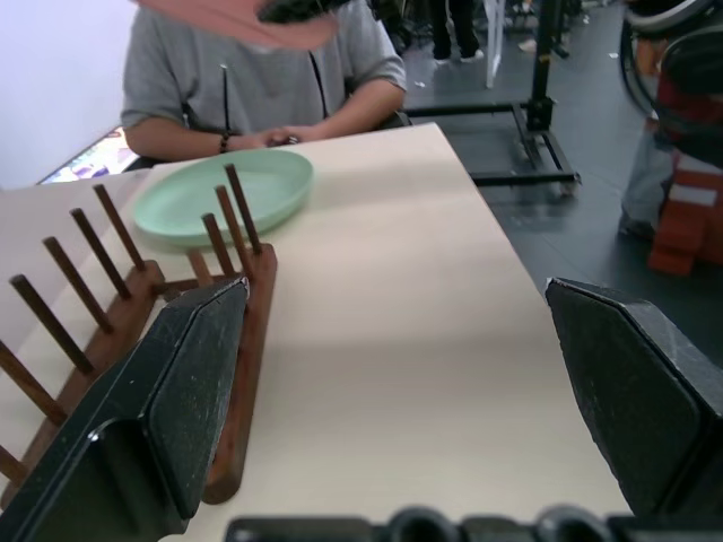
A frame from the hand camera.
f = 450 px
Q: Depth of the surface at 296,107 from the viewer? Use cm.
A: Around 92.5 centimeters.
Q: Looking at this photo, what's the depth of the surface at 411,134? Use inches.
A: Estimated at 23.3 inches.
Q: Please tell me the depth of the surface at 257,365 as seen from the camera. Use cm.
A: Depth: 28.3 centimeters.
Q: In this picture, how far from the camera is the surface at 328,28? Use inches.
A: Maybe 12.3 inches.
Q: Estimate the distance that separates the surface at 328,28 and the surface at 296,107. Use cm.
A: ~64.5 centimeters
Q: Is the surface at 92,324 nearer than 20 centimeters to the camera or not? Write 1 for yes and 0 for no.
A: 0
